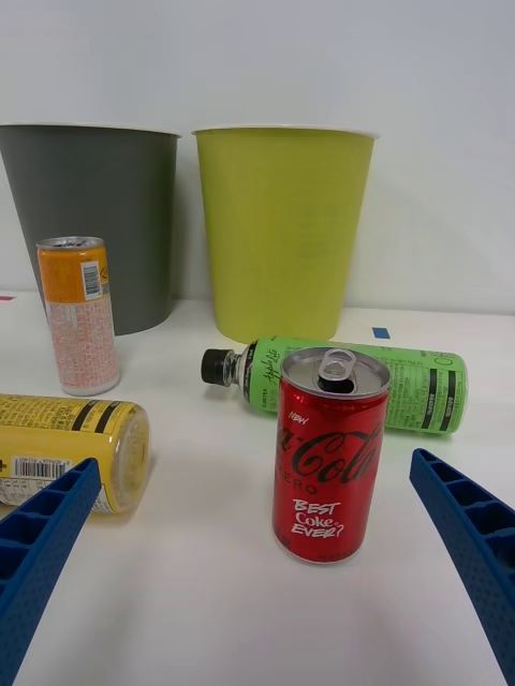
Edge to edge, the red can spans five centimetres.
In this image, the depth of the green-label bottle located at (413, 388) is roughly thirty-one centimetres.
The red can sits nineteen centimetres from the camera.
